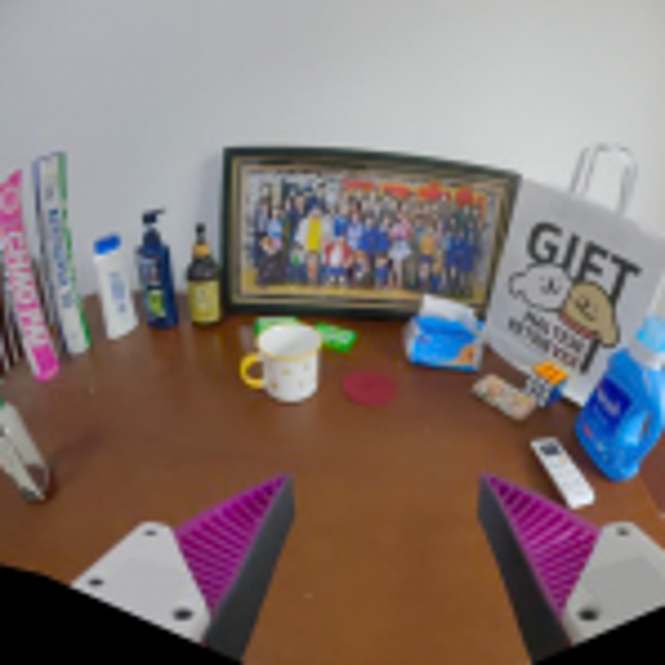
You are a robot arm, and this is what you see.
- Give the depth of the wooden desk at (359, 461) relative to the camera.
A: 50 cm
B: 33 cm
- A: 50 cm
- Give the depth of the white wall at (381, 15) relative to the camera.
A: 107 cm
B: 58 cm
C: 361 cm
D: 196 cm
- B: 58 cm
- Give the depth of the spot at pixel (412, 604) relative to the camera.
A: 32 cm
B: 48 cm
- A: 32 cm
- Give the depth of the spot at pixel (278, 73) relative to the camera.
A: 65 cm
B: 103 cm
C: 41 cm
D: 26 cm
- A: 65 cm
